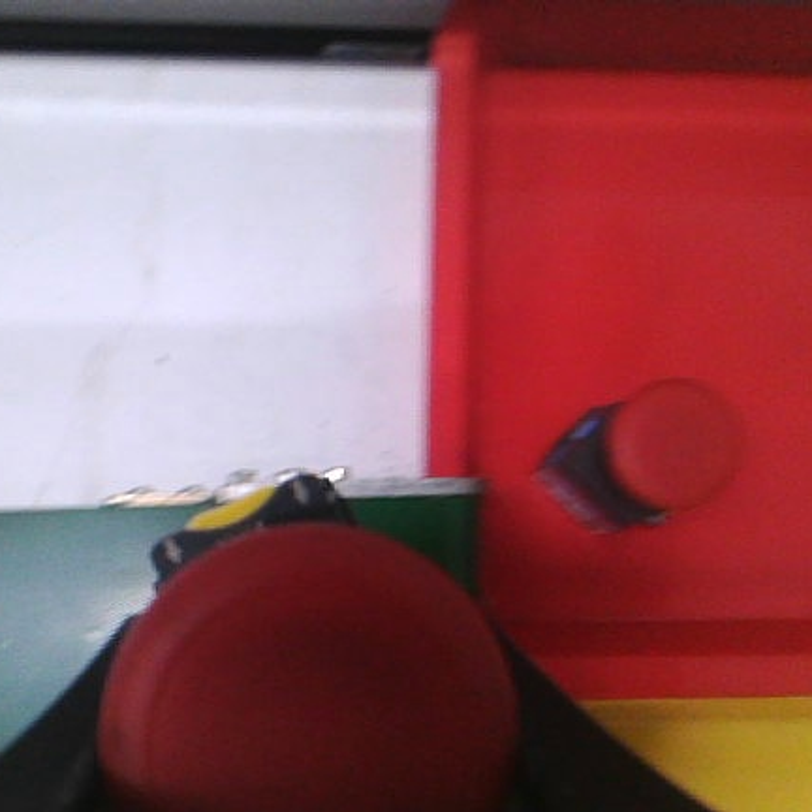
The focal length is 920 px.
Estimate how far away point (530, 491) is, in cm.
33.8
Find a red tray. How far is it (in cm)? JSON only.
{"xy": [673, 177], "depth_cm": 36.4}
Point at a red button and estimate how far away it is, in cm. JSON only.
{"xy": [311, 715], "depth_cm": 7.6}
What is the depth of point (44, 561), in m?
0.26
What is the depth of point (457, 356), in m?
0.32
